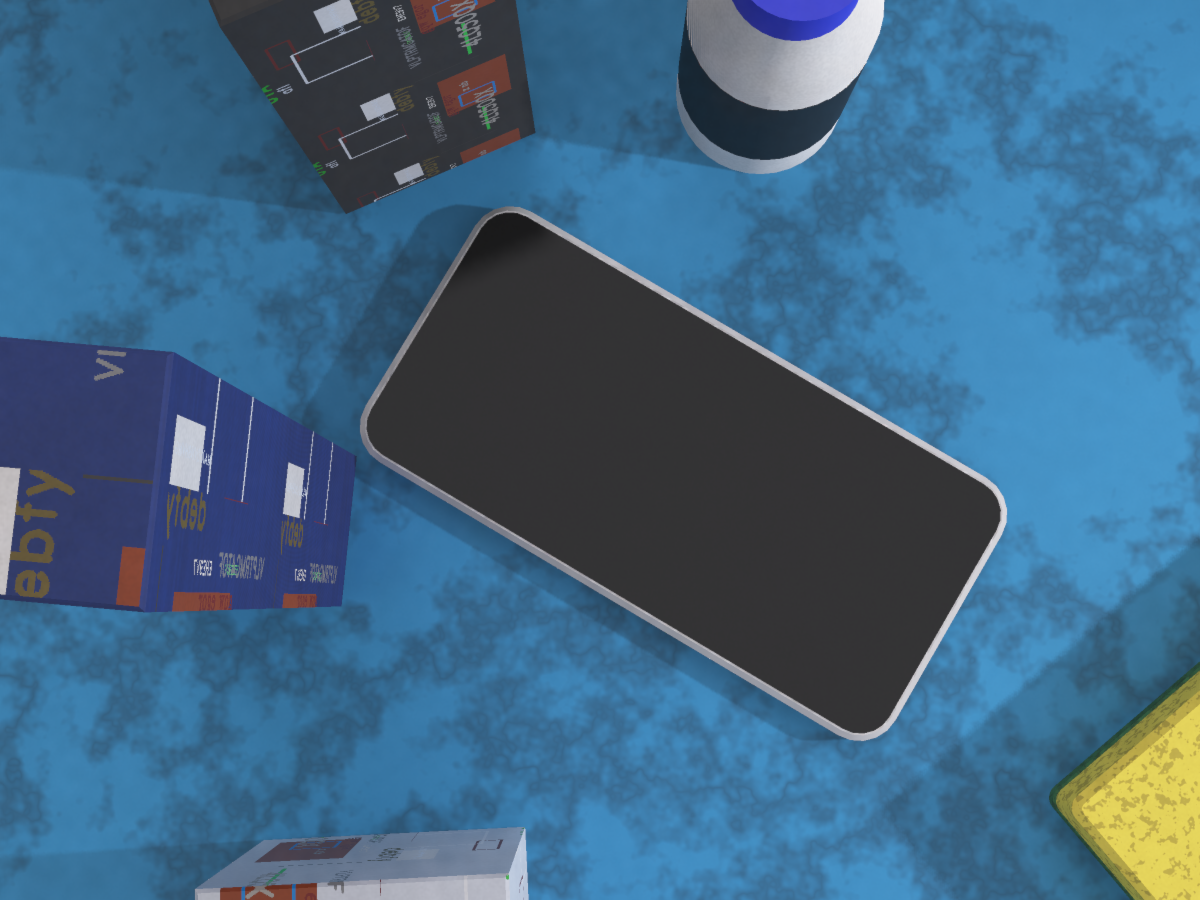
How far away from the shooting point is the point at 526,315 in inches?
17.60

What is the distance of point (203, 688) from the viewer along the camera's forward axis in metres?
0.45

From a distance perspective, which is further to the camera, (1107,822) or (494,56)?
(1107,822)

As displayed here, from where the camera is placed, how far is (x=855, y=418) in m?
0.44

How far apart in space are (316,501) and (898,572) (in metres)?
0.15

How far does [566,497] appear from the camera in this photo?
44.3cm

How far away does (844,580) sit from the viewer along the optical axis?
0.44 metres

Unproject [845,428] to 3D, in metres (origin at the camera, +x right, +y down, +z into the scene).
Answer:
(0.064, -0.006, 0.444)

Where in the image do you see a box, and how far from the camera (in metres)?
(160, 487), 0.259 metres

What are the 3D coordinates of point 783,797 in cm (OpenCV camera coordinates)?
(4.8, 9.0, 44.4)

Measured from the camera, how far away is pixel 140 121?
18.12 inches

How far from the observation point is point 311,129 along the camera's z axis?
0.38 m

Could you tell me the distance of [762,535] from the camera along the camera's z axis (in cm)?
44.2

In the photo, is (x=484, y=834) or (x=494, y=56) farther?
(x=484, y=834)

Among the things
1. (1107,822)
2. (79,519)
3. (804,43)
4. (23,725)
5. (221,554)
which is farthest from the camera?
(23,725)

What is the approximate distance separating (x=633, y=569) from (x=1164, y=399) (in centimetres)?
14.8

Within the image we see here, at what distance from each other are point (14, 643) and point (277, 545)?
0.431 ft

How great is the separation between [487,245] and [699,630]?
0.11 meters
